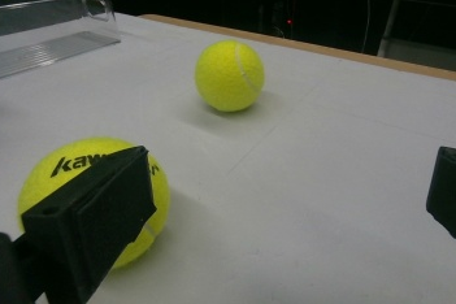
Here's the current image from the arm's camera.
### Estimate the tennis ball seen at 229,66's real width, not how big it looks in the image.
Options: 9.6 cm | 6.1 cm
6.1 cm

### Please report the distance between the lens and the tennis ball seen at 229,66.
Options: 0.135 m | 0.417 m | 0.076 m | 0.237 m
0.237 m

